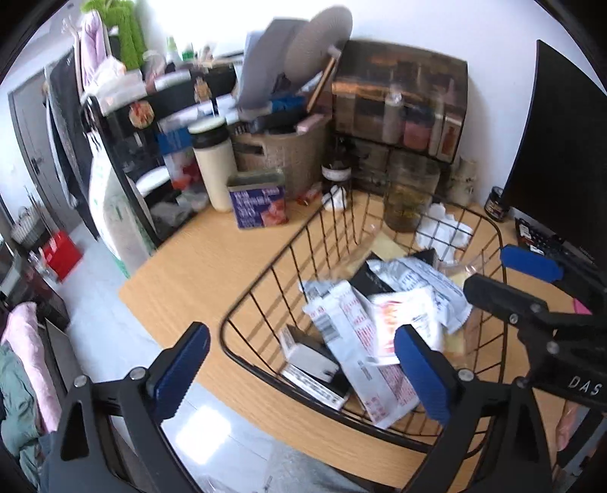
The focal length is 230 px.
Query: Find the distance between the surface at (374, 392) and the camera. Report lengths in m. No need to be exact.
Result: 0.18 metres
Query: Distance from the surface at (349, 121) to the surface at (422, 222)? Report lengths in m. No need to be exact.
Result: 0.23 metres
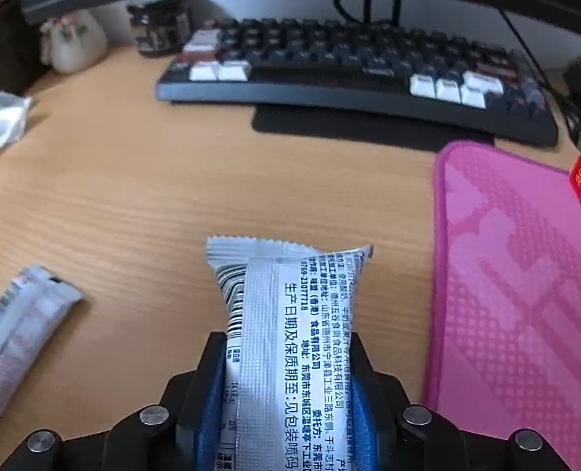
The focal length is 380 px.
Query: Find the distance between the surface at (349, 276) and the camera. Report lengths in m. No need to be exact.
Result: 0.11 metres
Query: Distance from the surface at (85, 418) to the surface at (213, 441)? Report lengths in m. No need to be exact.
Result: 0.10 metres
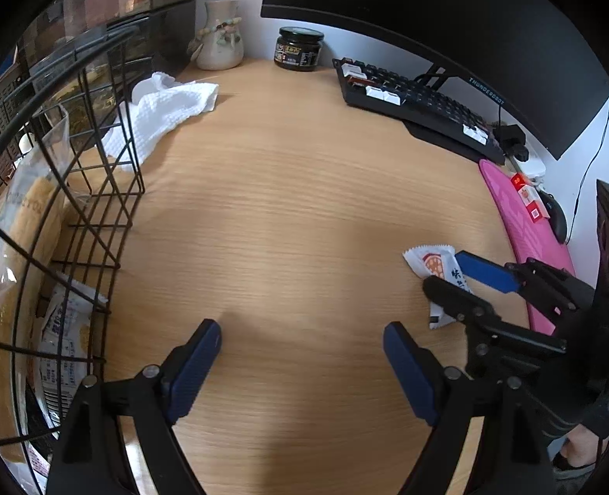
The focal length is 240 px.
Query: Find the distance between the surface at (303, 123) and the camera. Report lengths in m. No need to be exact.
Result: 0.21 metres
Query: Distance from the surface at (298, 99) to the surface at (223, 162)? Report lengths in m. No need to be exact.
Result: 0.14 metres
